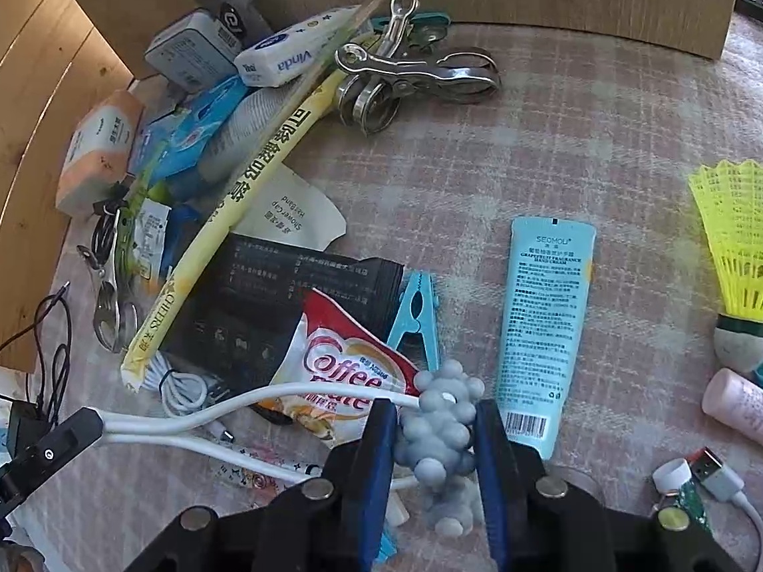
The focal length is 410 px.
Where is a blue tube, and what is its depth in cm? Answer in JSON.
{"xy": [546, 327], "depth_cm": 15.6}
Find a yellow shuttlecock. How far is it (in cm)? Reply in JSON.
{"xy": [752, 247], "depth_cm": 12.0}
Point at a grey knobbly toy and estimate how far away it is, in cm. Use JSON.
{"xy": [441, 440], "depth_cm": 11.2}
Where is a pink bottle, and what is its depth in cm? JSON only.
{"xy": [759, 414], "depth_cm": 11.7}
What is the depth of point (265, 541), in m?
0.060
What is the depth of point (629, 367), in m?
0.154
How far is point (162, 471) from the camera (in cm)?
21.0
